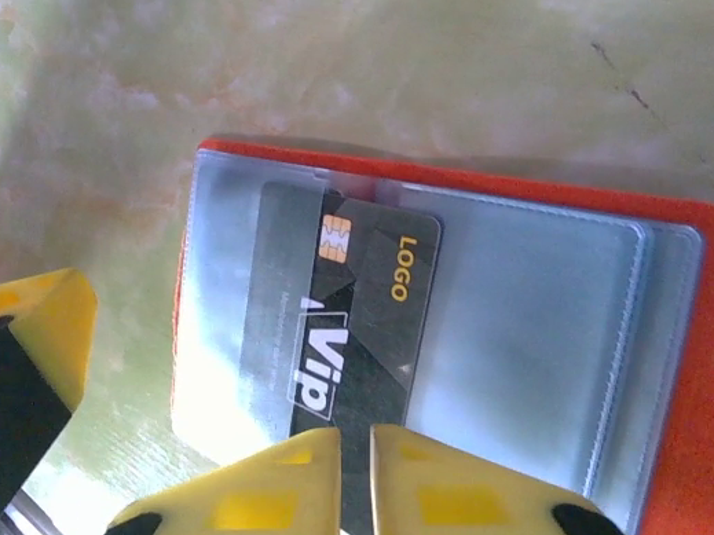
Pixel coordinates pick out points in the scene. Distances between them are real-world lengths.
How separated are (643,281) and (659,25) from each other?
0.052 meters

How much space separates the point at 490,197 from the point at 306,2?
80mm

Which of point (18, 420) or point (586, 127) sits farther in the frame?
point (18, 420)

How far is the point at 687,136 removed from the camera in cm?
10.6

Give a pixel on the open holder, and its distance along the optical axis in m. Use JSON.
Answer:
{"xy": [707, 366], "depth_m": 0.106}

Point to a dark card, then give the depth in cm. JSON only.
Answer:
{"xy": [343, 311], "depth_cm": 13.9}

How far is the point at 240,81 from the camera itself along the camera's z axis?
0.535 feet

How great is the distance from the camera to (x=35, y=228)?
0.229 m

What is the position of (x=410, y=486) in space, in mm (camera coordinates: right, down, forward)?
(7, 29, 71)

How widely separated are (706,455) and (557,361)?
3.2 centimetres

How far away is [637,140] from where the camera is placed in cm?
11.1

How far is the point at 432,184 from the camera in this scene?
0.413 ft

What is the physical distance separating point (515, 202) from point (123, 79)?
152 mm

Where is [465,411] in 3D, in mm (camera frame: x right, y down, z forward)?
(25, 33, 126)

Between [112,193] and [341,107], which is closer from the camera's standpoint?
[341,107]

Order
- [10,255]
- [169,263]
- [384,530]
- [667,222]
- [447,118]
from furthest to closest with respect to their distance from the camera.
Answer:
[10,255], [169,263], [447,118], [667,222], [384,530]

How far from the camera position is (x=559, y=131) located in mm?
118

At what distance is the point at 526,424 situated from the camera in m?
0.119

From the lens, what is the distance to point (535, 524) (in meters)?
0.062
